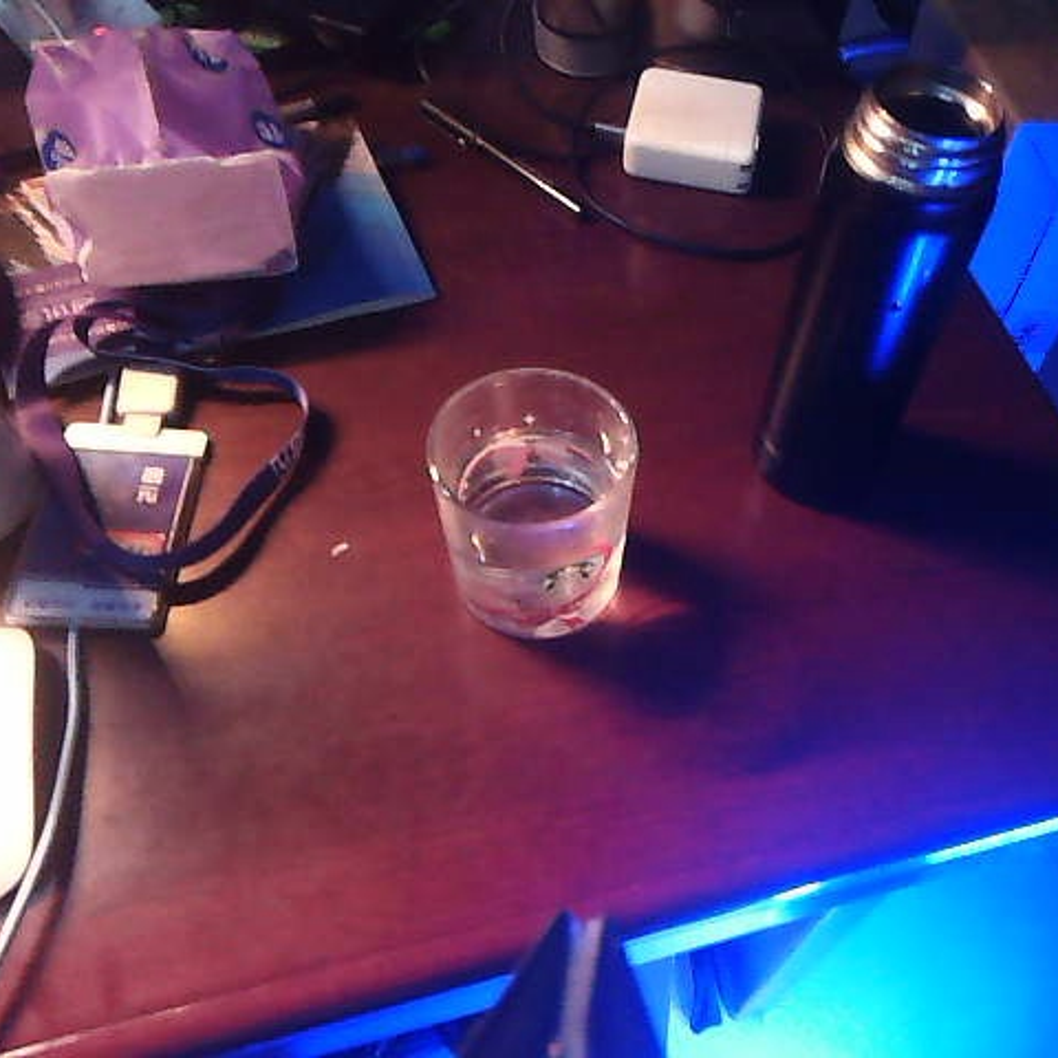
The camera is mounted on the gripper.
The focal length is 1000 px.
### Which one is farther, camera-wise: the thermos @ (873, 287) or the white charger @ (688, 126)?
Probably the white charger.

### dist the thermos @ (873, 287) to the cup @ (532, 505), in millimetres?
Straight line: 168 mm.

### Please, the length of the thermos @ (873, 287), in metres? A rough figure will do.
My estimate is 0.20 m.

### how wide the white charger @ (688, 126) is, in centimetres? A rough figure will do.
Around 8 cm across.

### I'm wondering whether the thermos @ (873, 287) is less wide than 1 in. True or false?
False.

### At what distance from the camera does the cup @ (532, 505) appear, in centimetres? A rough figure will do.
Around 43 cm.

